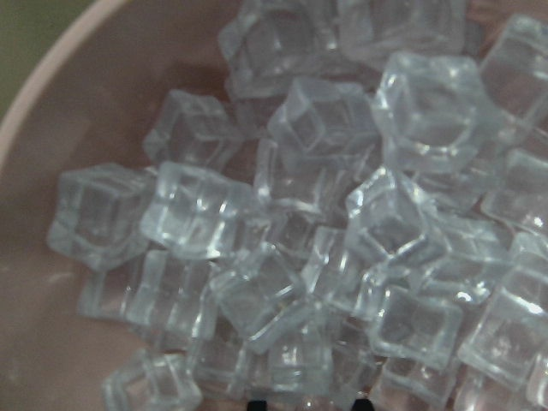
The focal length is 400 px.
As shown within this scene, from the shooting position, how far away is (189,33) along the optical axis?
93mm

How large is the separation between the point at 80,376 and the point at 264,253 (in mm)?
68

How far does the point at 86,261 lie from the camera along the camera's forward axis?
11.4 centimetres

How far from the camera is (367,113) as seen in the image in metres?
0.109

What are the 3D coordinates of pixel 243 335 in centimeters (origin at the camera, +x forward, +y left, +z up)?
(12.8, 1.0, -4.2)

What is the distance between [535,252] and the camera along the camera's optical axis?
0.121 meters

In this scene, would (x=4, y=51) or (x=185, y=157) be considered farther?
(x=4, y=51)

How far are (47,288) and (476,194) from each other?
127 millimetres

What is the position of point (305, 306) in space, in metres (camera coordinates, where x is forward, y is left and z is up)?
(0.129, -0.010, -0.033)

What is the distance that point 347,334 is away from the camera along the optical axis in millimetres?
136

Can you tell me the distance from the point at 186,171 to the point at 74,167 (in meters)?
0.029

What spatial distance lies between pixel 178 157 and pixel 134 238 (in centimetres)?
2.8

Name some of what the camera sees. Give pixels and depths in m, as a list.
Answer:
- ice cubes (325, 214): 0.128 m

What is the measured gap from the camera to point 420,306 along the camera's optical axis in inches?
4.91

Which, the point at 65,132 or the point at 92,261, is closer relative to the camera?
the point at 65,132

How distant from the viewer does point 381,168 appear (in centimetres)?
11.8

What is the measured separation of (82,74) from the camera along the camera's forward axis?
8.4cm

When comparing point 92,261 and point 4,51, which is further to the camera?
point 4,51
